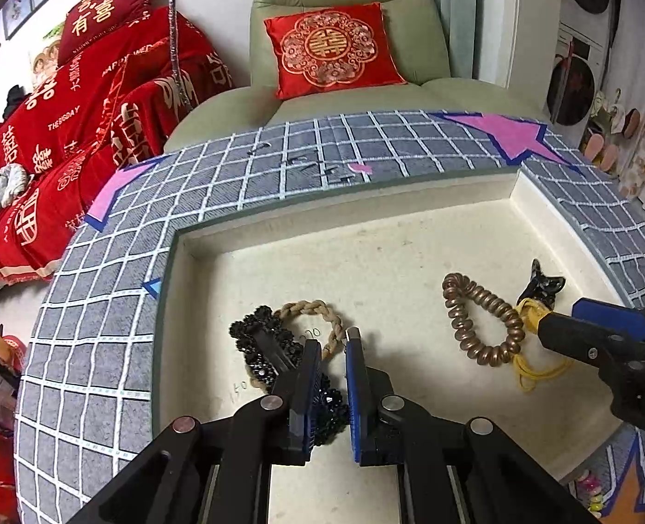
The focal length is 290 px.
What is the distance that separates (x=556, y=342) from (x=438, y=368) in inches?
2.66

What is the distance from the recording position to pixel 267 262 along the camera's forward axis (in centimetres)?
20.1

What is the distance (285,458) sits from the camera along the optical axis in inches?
2.60

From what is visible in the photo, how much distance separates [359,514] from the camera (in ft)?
0.31

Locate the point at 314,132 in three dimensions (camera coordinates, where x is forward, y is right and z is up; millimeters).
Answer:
(334, -11, 163)

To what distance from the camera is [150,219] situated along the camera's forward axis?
26.2 centimetres

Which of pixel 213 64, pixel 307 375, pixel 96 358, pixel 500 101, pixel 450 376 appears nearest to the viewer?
pixel 307 375

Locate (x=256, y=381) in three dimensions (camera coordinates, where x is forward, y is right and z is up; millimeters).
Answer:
(139, -36, -63)

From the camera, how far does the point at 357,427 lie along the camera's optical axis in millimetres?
71

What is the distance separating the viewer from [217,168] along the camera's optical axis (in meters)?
0.31

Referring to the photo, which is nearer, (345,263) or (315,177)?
(345,263)

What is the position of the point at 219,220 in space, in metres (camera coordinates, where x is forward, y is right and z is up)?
(0.193, -0.074, 0.030)

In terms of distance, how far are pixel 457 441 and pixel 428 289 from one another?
0.390 feet

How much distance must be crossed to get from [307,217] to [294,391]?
139mm

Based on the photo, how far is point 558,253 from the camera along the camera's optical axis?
0.571 feet

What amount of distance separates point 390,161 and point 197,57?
1257 mm

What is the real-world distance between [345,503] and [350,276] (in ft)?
0.45

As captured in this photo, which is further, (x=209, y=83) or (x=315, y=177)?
(x=209, y=83)

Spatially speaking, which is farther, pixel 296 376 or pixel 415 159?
pixel 415 159

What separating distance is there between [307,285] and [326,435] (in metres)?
0.09

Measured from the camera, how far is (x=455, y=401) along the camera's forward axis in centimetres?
12.4

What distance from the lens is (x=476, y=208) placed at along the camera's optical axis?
21.7cm

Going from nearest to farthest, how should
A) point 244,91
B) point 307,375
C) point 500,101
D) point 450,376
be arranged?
point 307,375 → point 450,376 → point 500,101 → point 244,91
